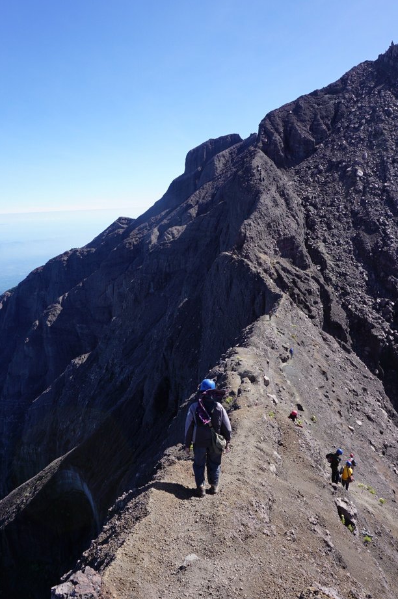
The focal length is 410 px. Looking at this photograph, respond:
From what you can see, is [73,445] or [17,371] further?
[17,371]

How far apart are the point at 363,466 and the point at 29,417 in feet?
165

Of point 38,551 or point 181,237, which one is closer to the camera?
point 38,551

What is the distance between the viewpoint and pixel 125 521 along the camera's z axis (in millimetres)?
7761

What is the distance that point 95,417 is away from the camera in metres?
37.7

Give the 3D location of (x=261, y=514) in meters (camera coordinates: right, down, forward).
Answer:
(1.19, 4.12, 7.93)

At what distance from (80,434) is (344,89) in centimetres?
5024

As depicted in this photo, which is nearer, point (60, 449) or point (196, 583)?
point (196, 583)

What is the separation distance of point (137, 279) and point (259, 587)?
145 ft

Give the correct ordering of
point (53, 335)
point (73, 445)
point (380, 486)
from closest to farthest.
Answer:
point (380, 486), point (73, 445), point (53, 335)

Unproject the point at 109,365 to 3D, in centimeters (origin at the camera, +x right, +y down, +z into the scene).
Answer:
(-958, 702, 4428)

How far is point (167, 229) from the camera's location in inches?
2249

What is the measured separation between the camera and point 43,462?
47553 mm

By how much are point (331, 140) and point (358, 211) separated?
12244 mm

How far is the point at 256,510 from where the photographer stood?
26.2 ft

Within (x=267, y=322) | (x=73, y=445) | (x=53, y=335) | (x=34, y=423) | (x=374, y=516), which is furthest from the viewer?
(x=53, y=335)

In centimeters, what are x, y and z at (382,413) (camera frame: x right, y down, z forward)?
(995, 615, 2218)

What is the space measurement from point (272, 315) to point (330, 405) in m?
5.54

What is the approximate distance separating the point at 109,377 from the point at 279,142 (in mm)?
31779

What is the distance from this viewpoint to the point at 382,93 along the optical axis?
47275mm

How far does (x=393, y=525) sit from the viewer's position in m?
12.6

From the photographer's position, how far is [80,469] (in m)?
29.4

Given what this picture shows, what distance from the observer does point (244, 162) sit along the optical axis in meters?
43.7
